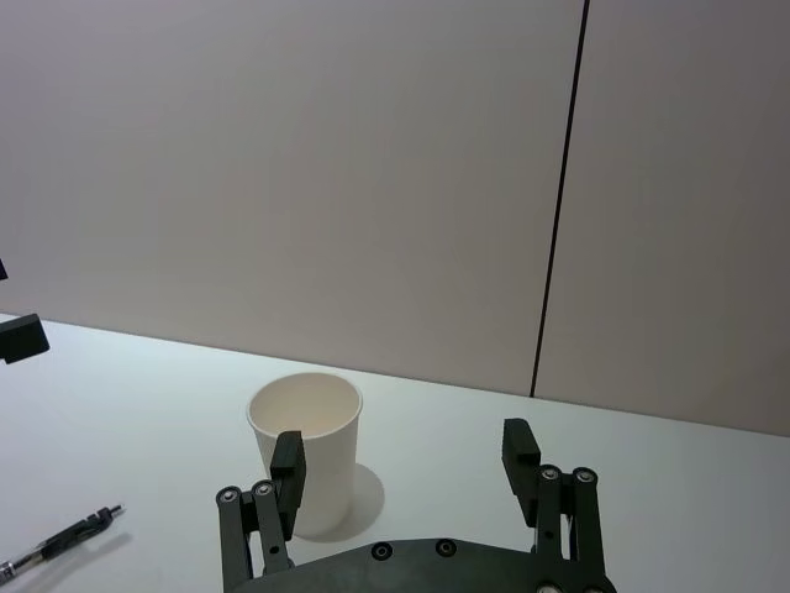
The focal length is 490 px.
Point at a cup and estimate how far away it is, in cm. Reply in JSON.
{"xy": [319, 404], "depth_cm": 42.3}
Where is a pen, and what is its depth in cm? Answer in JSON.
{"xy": [83, 530], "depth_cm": 39.3}
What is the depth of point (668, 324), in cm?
49.3
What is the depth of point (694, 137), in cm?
41.9
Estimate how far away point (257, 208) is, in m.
0.569
